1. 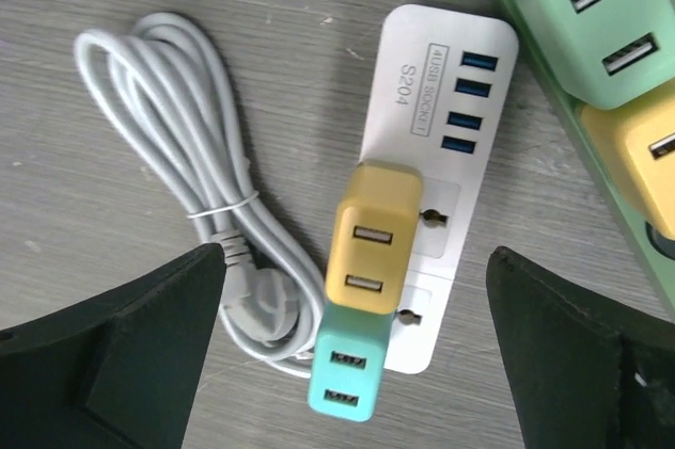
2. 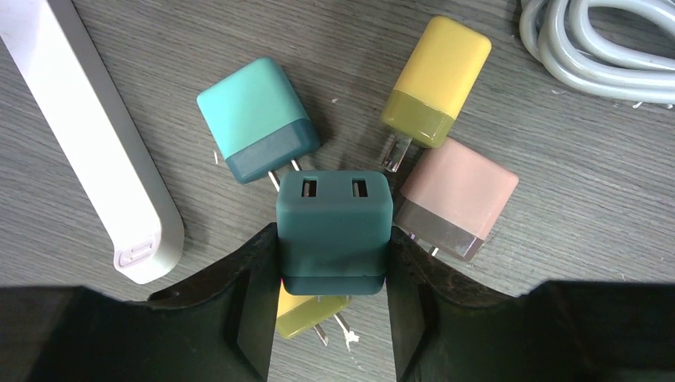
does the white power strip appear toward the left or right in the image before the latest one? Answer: Right.
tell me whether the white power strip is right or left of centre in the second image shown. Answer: Left.
